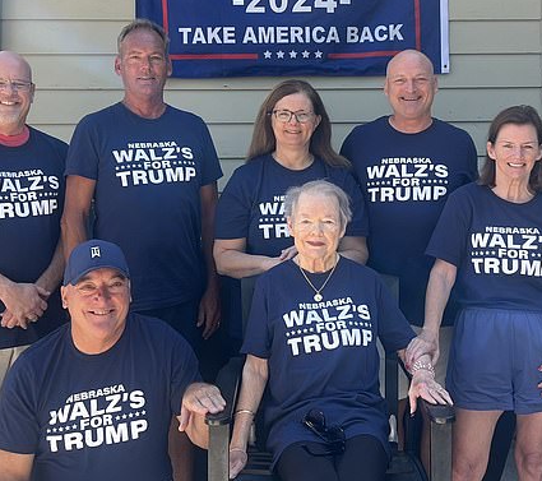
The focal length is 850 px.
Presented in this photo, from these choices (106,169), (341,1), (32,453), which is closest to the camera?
(32,453)

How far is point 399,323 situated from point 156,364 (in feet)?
2.48

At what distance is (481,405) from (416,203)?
0.74m

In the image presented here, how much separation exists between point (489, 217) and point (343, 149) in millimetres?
707

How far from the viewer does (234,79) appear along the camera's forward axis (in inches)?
161

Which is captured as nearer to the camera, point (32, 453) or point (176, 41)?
point (32, 453)

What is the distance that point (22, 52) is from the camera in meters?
4.12

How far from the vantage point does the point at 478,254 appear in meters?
2.60

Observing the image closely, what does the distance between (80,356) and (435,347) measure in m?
1.04

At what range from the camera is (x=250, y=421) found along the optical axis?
2477 millimetres

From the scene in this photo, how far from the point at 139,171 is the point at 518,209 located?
1259 mm

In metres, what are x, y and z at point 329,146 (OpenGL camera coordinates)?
(0.21, 0.33, -2.98)

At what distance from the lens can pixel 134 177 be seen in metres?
2.90

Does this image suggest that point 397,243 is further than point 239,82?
No

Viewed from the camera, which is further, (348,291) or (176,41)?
(176,41)

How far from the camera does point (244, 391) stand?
8.18 ft

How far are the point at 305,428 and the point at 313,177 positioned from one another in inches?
35.1

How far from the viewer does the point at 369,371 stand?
2.51m

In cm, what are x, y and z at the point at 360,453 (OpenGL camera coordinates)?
(25, -58, -233)

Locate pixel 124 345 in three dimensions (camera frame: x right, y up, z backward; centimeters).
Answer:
(-40, -29, -235)

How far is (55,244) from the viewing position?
2861 mm

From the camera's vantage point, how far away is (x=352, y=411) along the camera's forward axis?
245 cm

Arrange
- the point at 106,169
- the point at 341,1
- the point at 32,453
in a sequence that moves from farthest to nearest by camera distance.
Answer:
the point at 341,1, the point at 106,169, the point at 32,453
